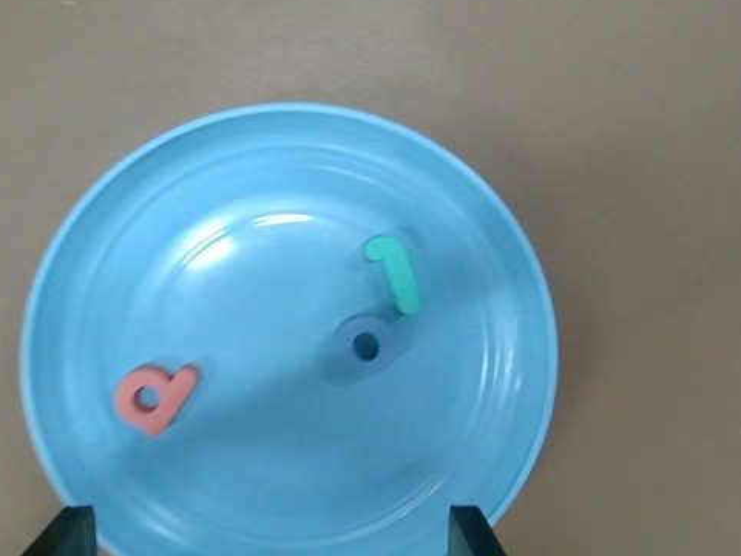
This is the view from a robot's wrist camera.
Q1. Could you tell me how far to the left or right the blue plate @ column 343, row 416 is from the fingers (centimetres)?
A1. right 2.3 cm

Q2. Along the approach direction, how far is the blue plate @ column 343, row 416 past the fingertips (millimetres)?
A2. about 79 mm

